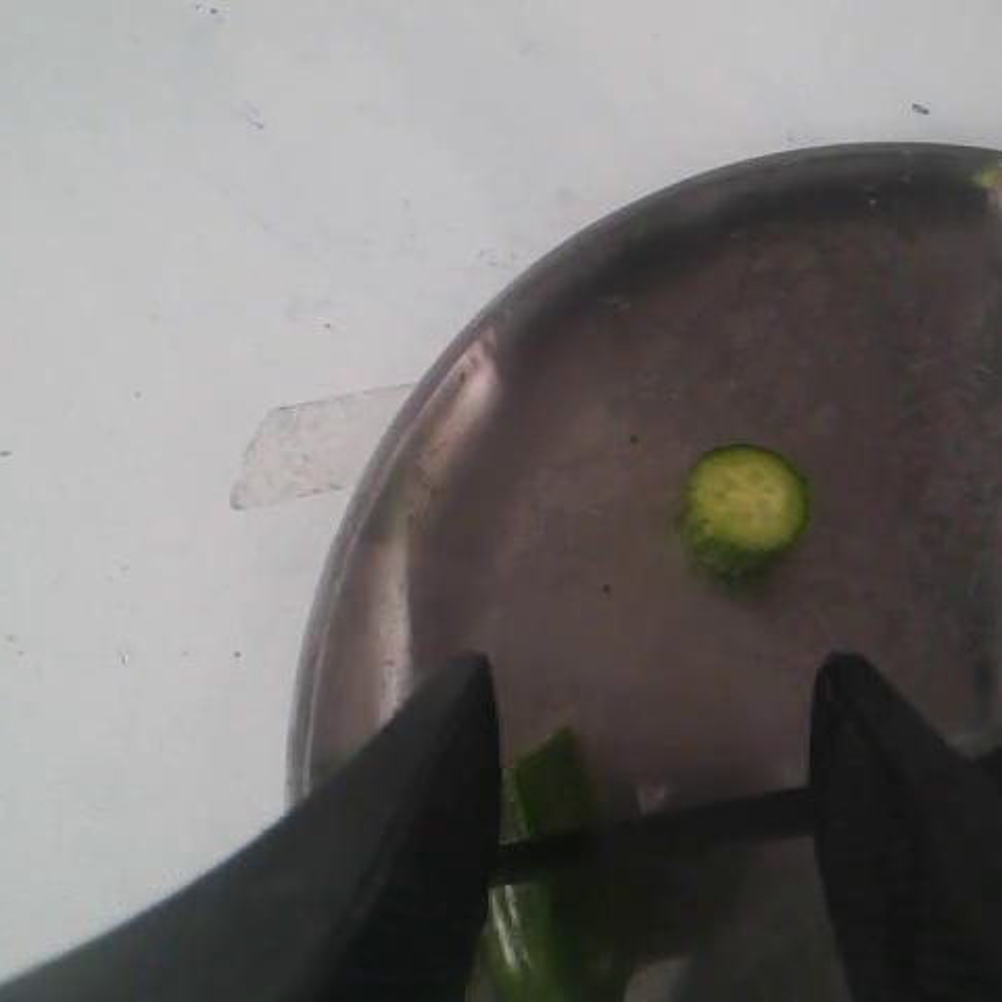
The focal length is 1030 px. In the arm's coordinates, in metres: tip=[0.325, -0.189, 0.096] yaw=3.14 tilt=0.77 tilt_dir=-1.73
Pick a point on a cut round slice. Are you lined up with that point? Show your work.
Cut round slice: at (744, 506)
Going straight down, the gripper lands at: (594, 787)
Offset right in the image ≈ 0.027 m
Offset up in the image ≈ 0.050 m
Image right, in the arm's axes = (cos(yaw), sin(yaw)) = (cos(3.14), sin(3.14)) = (-1.000, 0.002)
Image up, in the arm's axes = (-sin(yaw), cos(yaw)) = (-0.002, -1.000)
Move = offset right * image right + offset up * image up = 0.027 * (-1.000, 0.002) + 0.050 * (-0.002, -1.000) = (-0.027, -0.050) m
Goal = tip + move = (0.325, -0.189) + (-0.027, -0.050) = (0.298, -0.239) m
Length of the move = sqrt((-0.027)^2 + (-0.050)^2) = 0.057 m
Lined up (within 0.02 m)? 0.057 >= 0.02, so no
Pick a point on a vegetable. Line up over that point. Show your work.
Vegetable: at (539, 932)
Going straight down, the gripper lands at: (594, 787)
Offset right in the image ≈ -0.009 m
Offset up in the image ≈ -0.024 m
Image right, in the arm's axes = (cos(yaw), sin(yaw)) = (cos(3.14), sin(3.14)) = (-1.000, 0.002)
Image up, in the arm's axes = (-sin(yaw), cos(yaw)) = (-0.002, -1.000)
Move = offset right * image right + offset up * image up = -0.009 * (-1.000, 0.002) + (-0.024) * (-0.002, -1.000) = (0.009, 0.024) m
Goal = tip + move = (0.325, -0.189) + (0.009, 0.024) = (0.334, -0.165) m
Length of the move = sqrt(0.009^2 + 0.024^2) = 0.026 m
Lined up already (within 0.02 m)? 0.026 >= 0.02, so no
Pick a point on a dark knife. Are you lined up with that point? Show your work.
Dark knife: at (710, 829)
Going straight down, the gripper lands at: (594, 787)
Offset right in the image ≈ 0.021 m
Offset up in the image ≈ -0.007 m
Image right, in the arm's axes = (cos(yaw), sin(yaw)) = (cos(3.14), sin(3.14)) = (-1.000, 0.002)
Image up, in the arm's axes = (-sin(yaw), cos(yaw)) = (-0.002, -1.000)
Move = offset right * image right + offset up * image up = 0.021 * (-1.000, 0.002) + (-0.007) * (-0.002, -1.000) = (-0.021, 0.007) m
Goal = tip + move = (0.325, -0.189) + (-0.021, 0.007) = (0.304, -0.182) m
Length of the move = sqrt((-0.021)^2 + 0.007^2) = 0.022 m
Lined up (within 0.02 m)? 0.022 >= 0.02, so no
